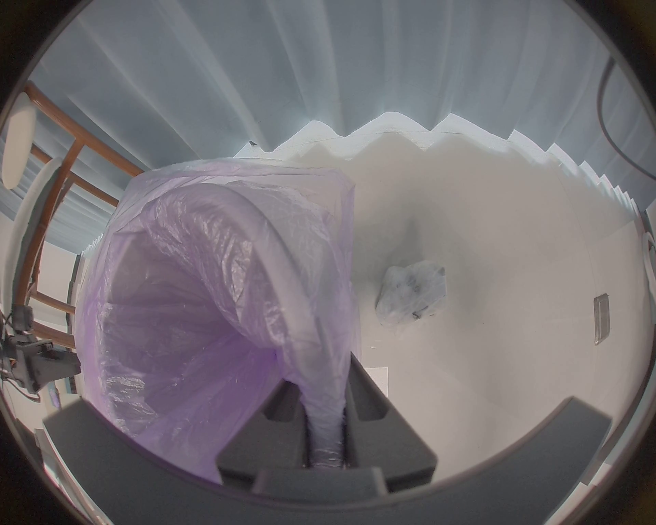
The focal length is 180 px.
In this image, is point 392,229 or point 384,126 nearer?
point 392,229

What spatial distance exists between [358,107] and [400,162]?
0.155m

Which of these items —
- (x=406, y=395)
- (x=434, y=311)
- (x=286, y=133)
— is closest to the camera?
(x=434, y=311)

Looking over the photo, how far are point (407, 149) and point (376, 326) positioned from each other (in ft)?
1.312

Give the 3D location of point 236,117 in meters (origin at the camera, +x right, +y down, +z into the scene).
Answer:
(-0.240, -0.381, 0.356)

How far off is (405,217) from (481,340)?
0.823ft

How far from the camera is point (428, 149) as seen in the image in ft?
1.141

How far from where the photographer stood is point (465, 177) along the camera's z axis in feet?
1.002

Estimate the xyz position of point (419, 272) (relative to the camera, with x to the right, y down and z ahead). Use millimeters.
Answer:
(120, 13, 217)

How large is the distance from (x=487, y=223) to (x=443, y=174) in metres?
0.137

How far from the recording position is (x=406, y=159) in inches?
13.84

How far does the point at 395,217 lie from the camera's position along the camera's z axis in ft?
1.029

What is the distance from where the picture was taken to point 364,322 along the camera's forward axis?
0.272m

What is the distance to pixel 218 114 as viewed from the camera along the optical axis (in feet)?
1.056

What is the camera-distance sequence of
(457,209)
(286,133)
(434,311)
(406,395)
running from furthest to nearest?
(286,133)
(457,209)
(406,395)
(434,311)

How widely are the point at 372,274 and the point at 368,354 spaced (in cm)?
12.9

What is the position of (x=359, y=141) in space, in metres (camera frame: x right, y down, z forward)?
(0.081, -0.309, 0.398)

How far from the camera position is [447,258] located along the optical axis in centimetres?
27.0

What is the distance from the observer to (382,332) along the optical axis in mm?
260

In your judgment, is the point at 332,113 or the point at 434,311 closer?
the point at 434,311

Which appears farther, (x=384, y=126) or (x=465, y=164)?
(x=384, y=126)

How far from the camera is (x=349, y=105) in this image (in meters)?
0.294

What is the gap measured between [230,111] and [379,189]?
422 mm
